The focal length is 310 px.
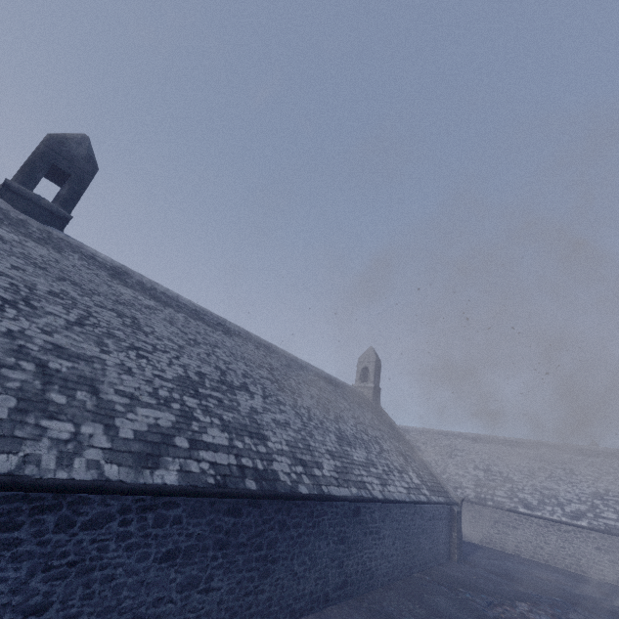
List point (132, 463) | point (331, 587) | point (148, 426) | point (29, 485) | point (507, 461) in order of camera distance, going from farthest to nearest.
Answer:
point (507, 461) > point (331, 587) > point (148, 426) > point (132, 463) > point (29, 485)

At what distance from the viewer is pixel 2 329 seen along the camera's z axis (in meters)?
6.06

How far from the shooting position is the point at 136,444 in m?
6.05

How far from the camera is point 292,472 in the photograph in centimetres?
910

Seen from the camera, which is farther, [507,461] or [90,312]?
[507,461]

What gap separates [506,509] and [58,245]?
3266 centimetres

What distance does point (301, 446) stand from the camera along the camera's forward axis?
1071cm

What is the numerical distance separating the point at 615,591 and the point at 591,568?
287 cm

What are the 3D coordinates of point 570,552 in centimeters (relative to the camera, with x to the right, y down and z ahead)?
(1804, 1689, 2147)

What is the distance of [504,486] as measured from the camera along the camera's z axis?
26.3 m

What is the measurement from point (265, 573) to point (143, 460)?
4.41m

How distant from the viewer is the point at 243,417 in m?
9.56

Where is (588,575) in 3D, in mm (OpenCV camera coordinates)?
(18481, 17700, 20585)

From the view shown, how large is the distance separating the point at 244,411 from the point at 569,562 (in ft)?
88.4

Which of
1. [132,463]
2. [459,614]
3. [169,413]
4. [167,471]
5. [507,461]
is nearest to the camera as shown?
[132,463]

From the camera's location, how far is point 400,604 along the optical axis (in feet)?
33.7

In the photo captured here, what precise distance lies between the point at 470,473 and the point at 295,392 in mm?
23689

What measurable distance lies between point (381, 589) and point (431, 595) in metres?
2.09

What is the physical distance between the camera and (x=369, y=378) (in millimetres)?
25277

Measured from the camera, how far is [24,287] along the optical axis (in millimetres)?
7515

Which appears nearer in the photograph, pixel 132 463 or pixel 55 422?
pixel 55 422

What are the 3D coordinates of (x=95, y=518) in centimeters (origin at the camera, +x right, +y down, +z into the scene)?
(-345, 339, 502)

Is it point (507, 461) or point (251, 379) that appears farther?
point (507, 461)
